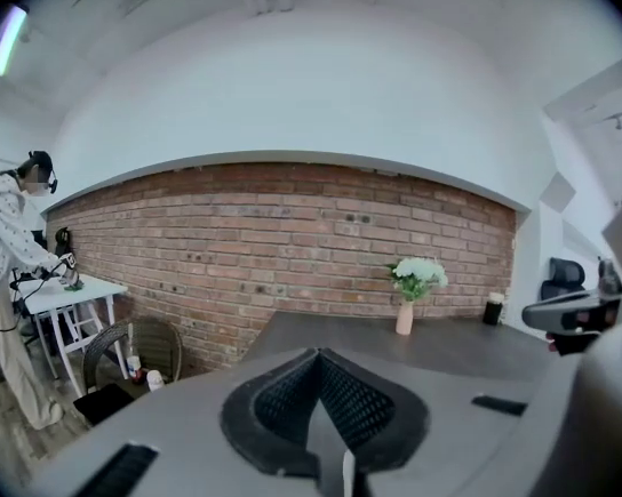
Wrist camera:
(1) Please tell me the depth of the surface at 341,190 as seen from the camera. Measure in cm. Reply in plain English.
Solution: From the lens, the surface at 341,190 is about 75.2cm away.
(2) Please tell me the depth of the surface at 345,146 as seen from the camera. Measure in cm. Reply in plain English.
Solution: From the lens, the surface at 345,146 is about 61.4cm away.
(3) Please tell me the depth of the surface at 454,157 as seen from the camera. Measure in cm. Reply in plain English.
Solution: From the lens, the surface at 454,157 is about 59.0cm away.
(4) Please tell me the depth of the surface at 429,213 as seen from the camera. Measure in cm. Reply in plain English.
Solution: From the lens, the surface at 429,213 is about 73.2cm away.
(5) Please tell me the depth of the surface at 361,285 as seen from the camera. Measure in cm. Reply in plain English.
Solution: From the lens, the surface at 361,285 is about 74.0cm away.
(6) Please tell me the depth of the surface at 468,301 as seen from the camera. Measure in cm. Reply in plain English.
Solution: From the lens, the surface at 468,301 is about 71.1cm away.
